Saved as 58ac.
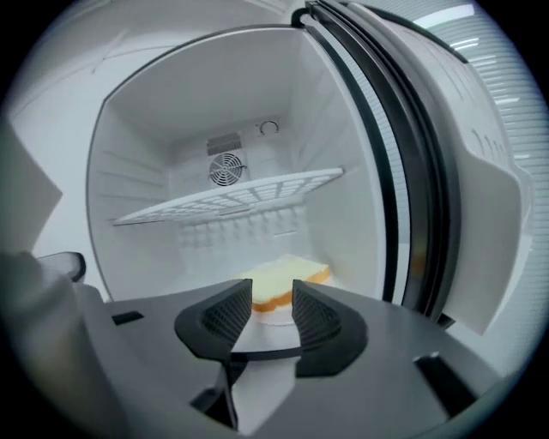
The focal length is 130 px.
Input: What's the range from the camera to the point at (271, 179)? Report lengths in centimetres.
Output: approx. 13.2 centimeters
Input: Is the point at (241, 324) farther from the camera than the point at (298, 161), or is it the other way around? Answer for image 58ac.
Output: the point at (298, 161)
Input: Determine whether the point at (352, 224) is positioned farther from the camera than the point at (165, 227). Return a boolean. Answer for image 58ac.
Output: false
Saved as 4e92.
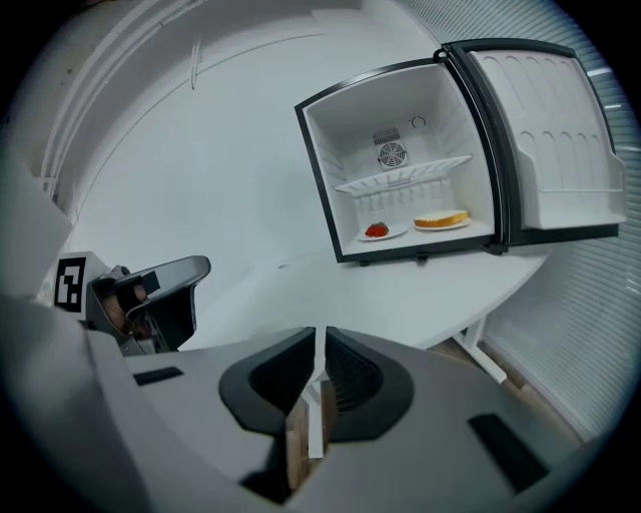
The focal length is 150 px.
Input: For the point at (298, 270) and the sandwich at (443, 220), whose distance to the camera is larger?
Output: the point at (298, 270)
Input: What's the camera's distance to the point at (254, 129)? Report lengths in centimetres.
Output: approx. 59.9 centimeters
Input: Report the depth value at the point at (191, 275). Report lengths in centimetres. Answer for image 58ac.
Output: approx. 29.8 centimeters
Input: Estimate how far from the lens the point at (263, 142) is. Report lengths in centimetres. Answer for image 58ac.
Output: approx. 29.3 centimeters
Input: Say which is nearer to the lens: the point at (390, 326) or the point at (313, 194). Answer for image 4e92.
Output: the point at (390, 326)
